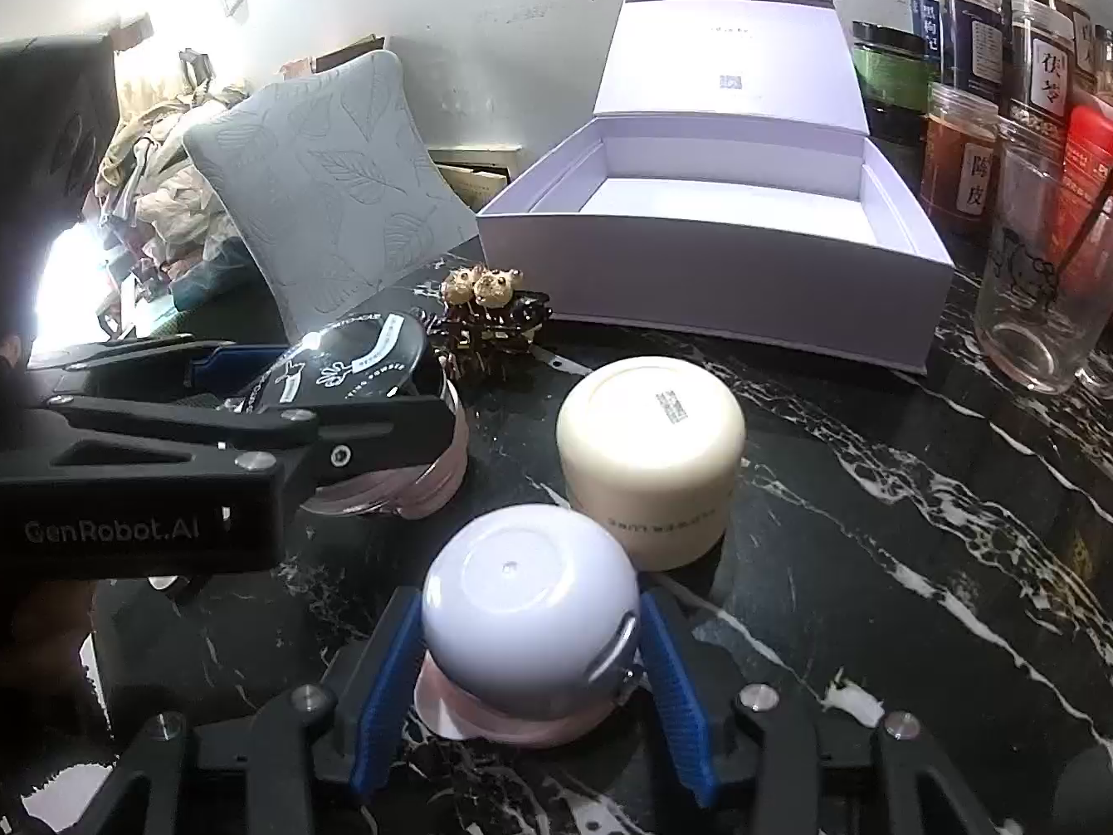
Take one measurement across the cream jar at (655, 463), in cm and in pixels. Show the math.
Physical span ≈ 4.9 cm
Endpoints: (557, 445), (734, 479)
Span in pixels = √((734 − 557)² + (479 − 445)²) = 180 px
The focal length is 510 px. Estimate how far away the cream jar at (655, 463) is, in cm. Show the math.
Depth = focal length × physical span ÷ span in pixels = 510 × 4.9 ÷ 180 = 13.9 cm
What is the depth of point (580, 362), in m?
0.232
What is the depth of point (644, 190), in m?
0.350
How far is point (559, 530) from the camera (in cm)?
11.0
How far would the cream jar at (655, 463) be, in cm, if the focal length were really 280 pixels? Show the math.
Depth = focal length × physical span ÷ span in pixels = 280 × 4.9 ÷ 180 = 7.6 cm
